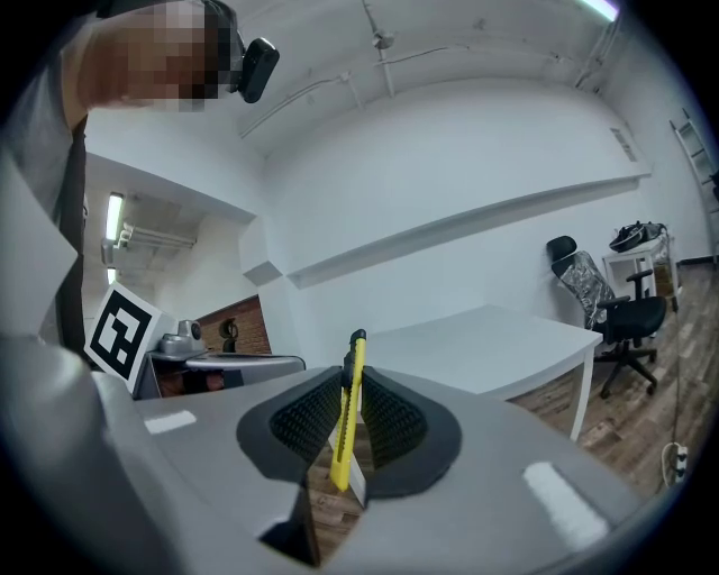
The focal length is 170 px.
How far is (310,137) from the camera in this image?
149.6 cm

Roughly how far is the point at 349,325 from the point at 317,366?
0.54 meters

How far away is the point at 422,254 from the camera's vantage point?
1319mm

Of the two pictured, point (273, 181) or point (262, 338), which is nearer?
point (273, 181)

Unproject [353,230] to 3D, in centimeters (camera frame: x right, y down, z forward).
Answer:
(-4.6, -44.0, 134.8)

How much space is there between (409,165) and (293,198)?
3.681 feet

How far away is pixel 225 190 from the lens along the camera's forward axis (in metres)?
1.14

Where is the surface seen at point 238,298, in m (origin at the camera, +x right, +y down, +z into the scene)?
(-1.474, 0.165, 1.834)

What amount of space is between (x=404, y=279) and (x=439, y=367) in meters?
0.88

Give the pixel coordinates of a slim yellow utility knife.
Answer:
[346, 419]

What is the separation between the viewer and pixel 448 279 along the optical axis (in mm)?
1255

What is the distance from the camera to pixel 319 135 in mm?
1464

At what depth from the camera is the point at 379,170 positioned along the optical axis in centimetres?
128.1

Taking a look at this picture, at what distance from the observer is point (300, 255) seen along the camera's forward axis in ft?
4.92

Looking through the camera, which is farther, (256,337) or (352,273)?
(256,337)

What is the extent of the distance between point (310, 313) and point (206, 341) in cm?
242.1

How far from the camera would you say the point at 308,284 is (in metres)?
1.64
